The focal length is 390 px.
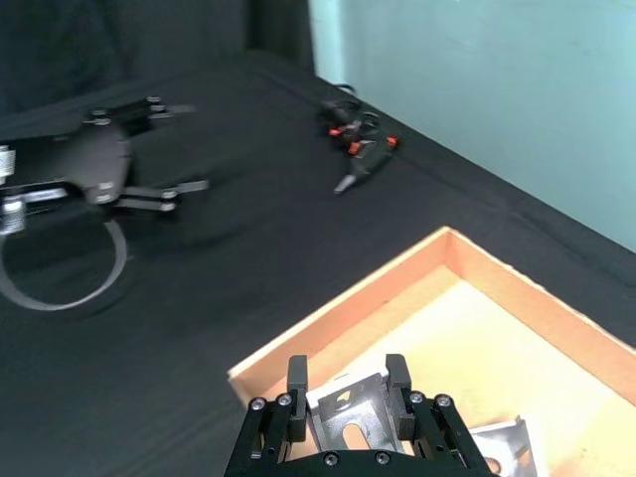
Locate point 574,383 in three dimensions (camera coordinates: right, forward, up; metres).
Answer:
(0.174, 0.261, -0.097)

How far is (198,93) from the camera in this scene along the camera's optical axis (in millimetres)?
595

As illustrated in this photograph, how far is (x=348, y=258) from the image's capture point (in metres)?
0.351

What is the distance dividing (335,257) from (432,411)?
22.0 cm

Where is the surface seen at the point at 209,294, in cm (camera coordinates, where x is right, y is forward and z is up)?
(-9.1, 32.9, -4.7)

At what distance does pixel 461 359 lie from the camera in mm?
277

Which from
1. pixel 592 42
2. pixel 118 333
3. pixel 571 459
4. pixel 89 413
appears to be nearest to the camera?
pixel 571 459

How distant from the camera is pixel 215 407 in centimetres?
26.3

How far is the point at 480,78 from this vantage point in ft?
2.257

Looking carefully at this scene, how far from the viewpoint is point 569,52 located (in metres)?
0.551

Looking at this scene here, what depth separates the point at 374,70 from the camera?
2.999 ft

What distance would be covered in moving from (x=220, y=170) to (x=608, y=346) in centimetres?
39.1

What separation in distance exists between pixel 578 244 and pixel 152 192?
14.10 inches

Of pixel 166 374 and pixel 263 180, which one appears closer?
pixel 166 374

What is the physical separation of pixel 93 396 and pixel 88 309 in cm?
8.0

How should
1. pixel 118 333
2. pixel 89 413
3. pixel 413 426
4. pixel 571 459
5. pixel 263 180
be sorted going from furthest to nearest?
pixel 263 180, pixel 118 333, pixel 89 413, pixel 571 459, pixel 413 426

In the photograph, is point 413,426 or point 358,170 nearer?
point 413,426

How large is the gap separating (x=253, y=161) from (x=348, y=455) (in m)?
0.398

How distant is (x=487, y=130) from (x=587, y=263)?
0.460 m

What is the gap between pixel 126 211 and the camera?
0.899 ft

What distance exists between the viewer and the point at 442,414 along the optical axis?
133mm

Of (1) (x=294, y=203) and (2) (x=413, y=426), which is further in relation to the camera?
(1) (x=294, y=203)

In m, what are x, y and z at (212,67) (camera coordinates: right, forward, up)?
(-0.180, 0.667, 0.295)
